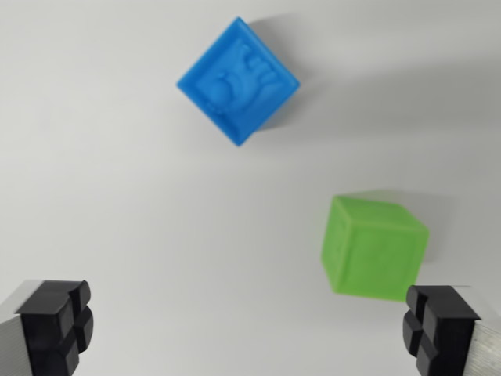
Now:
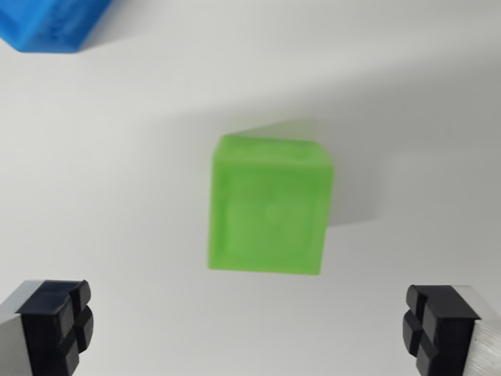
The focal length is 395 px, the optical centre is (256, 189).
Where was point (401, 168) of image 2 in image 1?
[457, 228]
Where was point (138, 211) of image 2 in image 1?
[265, 244]
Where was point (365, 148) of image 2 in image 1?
[433, 213]
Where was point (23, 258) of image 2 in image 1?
[175, 272]
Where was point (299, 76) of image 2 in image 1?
[394, 161]
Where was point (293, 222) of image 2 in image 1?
[396, 266]
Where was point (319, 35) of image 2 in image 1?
[411, 136]
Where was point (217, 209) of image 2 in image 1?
[346, 254]
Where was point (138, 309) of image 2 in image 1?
[252, 315]
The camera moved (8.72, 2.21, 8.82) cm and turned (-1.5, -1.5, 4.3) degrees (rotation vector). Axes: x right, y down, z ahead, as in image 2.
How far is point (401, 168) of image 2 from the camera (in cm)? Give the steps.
Same point in image 1: (457, 228)
Lens distortion: small
With the camera's turn undone = (457, 228) rotated by (1.5, 1.5, -4.3) degrees = (472, 202)
Disparity in x = 472 - 401 = 71 px
Pixels from centre = 472 - 256 = 216 px
Depth = (focal length · move right - pixels from centre · move ahead) / disparity = (395 · 8.72 - 216 · 8.82) / 71 = (3444.4 - 1905.12) / 71 = 1539.28 / 71 = 21.7 cm
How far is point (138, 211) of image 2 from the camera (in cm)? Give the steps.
Same point in image 1: (265, 244)
Lens distortion: small
With the camera's turn undone = (265, 244) rotated by (1.5, 1.5, -4.3) degrees = (279, 232)
Disparity in x = 279 - 138 = 141 px
Pixels from centre = 279 - 256 = 23 px
Depth = (focal length · move right - pixels from centre · move ahead) / disparity = (395 · 8.72 - 23 · 8.82) / 141 = (3444.4 - 202.86) / 141 = 3241.54 / 141 = 23.0 cm
